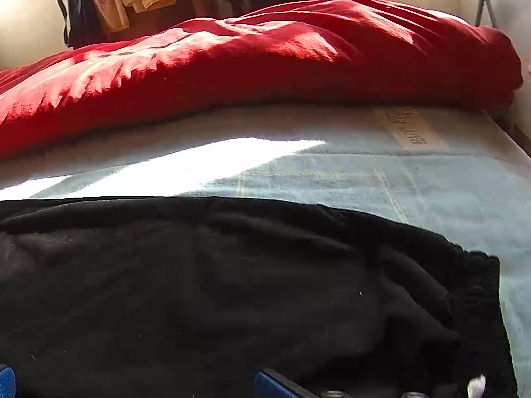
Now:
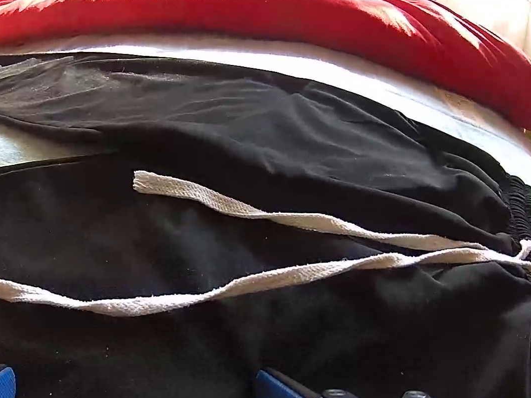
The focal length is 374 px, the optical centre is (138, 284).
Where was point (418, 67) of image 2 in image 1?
[349, 93]
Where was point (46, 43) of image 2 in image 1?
out of view
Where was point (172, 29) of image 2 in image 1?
[81, 137]
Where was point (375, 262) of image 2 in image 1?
out of view
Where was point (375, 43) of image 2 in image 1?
[295, 84]
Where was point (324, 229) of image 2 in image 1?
out of view
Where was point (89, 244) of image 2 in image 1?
out of view
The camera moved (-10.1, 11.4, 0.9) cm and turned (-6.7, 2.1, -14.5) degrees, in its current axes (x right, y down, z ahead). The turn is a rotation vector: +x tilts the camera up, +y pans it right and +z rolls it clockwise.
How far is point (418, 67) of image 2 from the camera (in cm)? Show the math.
In image 1: (349, 93)
Lens distortion: too large to triangulate
Estimated depth ≈ 40.1 cm
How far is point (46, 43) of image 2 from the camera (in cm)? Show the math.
In image 1: out of view, so can't triangulate
Estimated depth ≈ 58.4 cm
